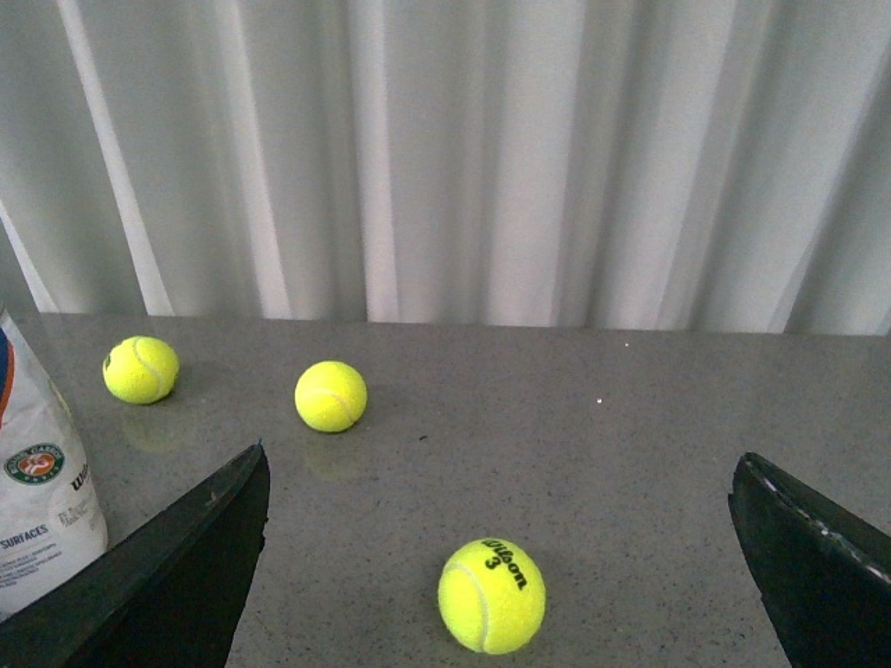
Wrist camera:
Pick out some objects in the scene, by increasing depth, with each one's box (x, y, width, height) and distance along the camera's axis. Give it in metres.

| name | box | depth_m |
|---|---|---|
| yellow tennis ball | [439, 539, 107, 115] | 0.316 |
| white plastic bag | [0, 305, 107, 316] | 0.339 |
| yellow tennis ball | [295, 360, 73, 73] | 0.503 |
| yellow tennis ball | [103, 335, 77, 70] | 0.535 |

